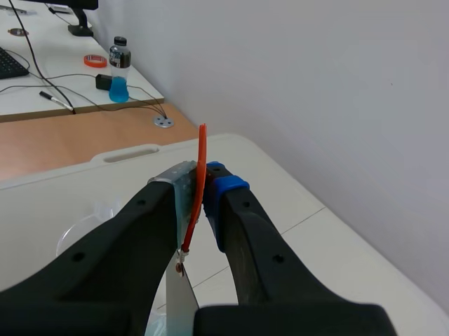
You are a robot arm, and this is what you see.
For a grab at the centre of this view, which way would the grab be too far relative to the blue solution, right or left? right
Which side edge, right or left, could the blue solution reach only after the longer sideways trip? right
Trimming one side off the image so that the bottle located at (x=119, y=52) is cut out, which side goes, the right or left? left
